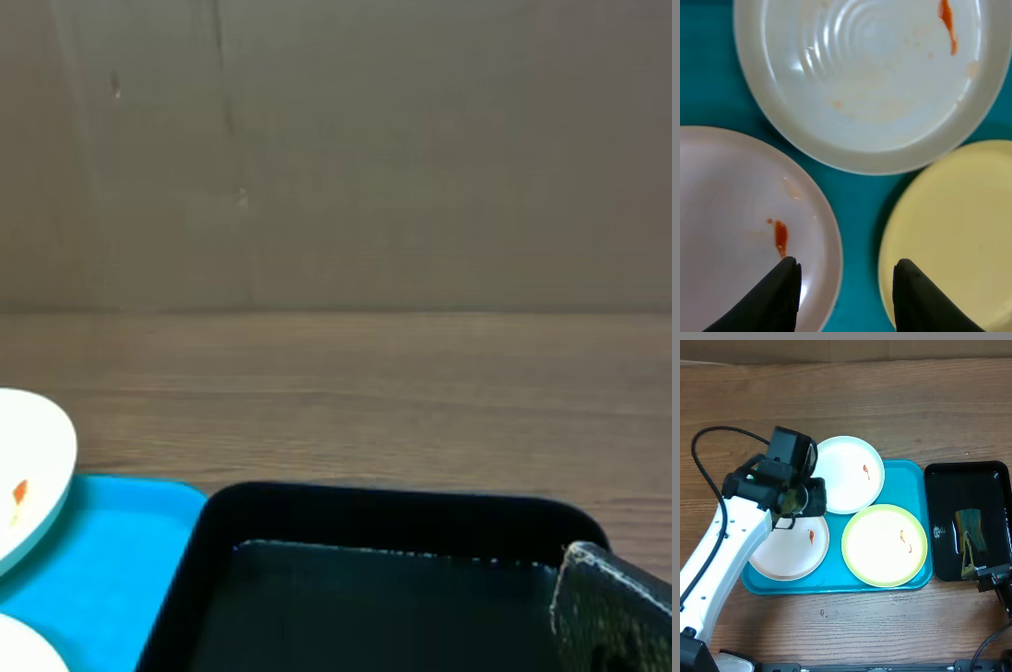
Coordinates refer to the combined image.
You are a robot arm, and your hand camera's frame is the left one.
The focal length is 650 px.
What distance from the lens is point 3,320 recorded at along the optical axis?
66.5 centimetres

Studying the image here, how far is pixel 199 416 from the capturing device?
1.572 feet

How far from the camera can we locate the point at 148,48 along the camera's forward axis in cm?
54.9

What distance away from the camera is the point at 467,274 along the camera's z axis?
617 millimetres

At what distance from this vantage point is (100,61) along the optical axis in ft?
1.83

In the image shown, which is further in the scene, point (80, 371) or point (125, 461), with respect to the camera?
point (80, 371)

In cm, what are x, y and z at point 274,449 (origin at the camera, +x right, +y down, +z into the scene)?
(-4.2, 7.7, 43.9)

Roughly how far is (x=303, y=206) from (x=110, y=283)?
224 mm

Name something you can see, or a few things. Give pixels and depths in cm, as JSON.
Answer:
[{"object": "black tray", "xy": [388, 525], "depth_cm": 33.5}]

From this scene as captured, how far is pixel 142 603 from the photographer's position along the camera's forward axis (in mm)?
316

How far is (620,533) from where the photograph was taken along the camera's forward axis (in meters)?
0.36

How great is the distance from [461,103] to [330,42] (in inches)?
4.60

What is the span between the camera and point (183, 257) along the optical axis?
0.64 m

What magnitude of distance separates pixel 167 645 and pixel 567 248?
0.47 meters

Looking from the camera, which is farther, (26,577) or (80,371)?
(80,371)

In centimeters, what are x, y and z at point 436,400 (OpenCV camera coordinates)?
(7.2, 4.8, 49.0)

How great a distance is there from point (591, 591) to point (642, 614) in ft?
0.04

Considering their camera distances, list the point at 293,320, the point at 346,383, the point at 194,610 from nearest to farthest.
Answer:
the point at 194,610 → the point at 346,383 → the point at 293,320
